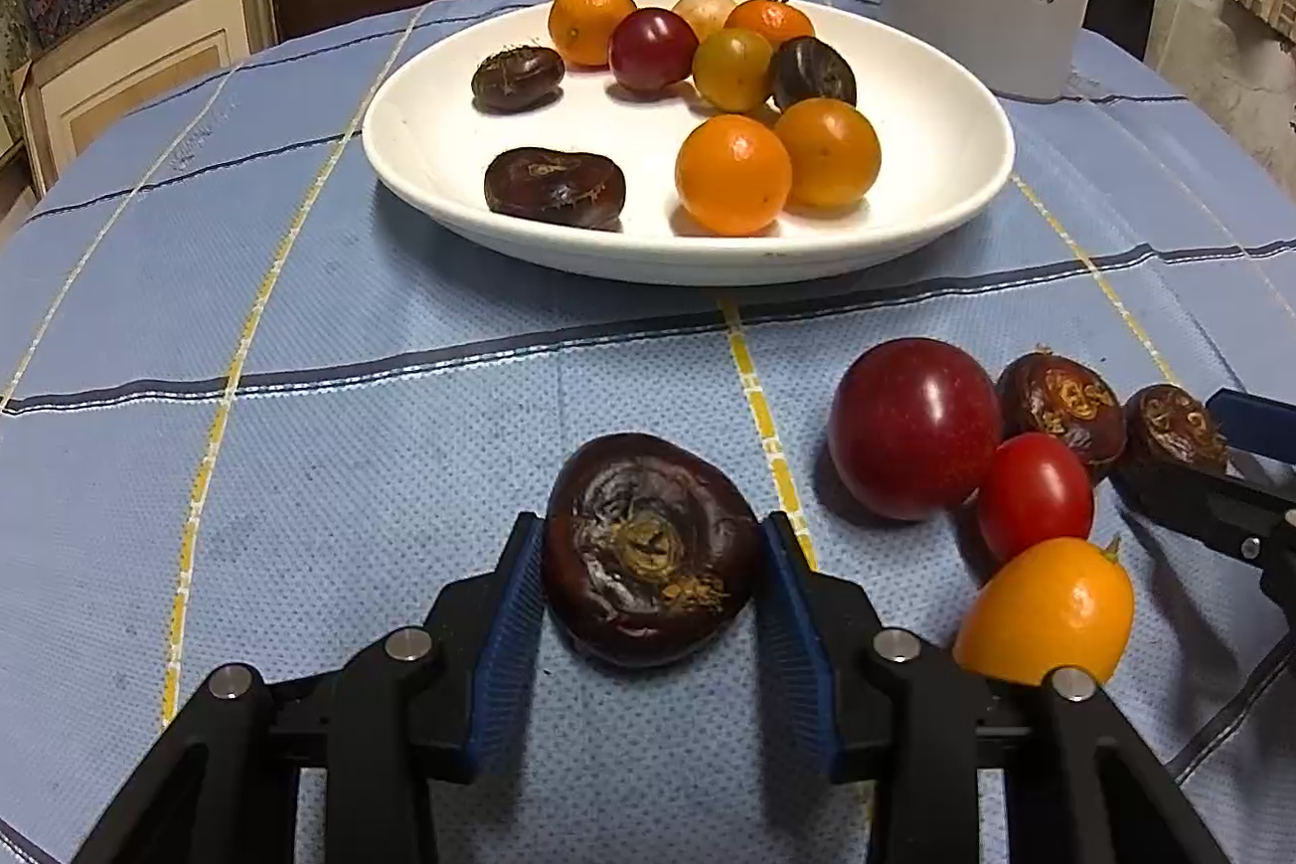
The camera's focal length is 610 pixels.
Image-space vertical direction needed to move the dark chestnut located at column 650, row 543 onto the white plate located at column 943, row 130: up or down?
Up
In the camera's frame, what displacement brings the small red tomato located at column 1037, row 494 to where the dark chestnut located at column 650, row 543 is? Give left/right, up/down and forward/back.
8.1 centimeters to the left, 0.6 centimeters down, 0.2 centimeters forward
Tell me whether the dark chestnut needs to go down or up in the image to reach the big red fruit located at column 915, row 413.
Up
If the robot picked up the big red fruit located at column 915, row 413, would it need to carry it left or right to reach the dark chestnut?
Left
Is the dark chestnut narrow enough for a parallel gripper with a 2 centimeters stroke?
No
right or left: where does the white plate located at column 943, row 130 have to go to get to the dark chestnut?
Left
How does the white plate located at column 943, row 130 compare with the big red fruit located at column 915, row 413 in distance from the camera? Answer closer or farther.
Farther
